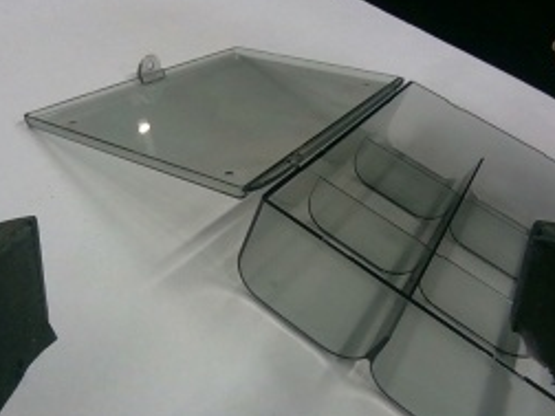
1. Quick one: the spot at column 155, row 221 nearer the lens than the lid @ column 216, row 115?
Yes.
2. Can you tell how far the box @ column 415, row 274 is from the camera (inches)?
About 8.6 inches from the camera.
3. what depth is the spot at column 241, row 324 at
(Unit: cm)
Looks like 17.9 centimetres.
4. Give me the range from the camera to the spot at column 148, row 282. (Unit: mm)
Estimated at 178 millimetres.
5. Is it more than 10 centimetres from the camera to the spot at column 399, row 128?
Yes.
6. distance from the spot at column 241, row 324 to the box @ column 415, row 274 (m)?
About 0.086 metres.
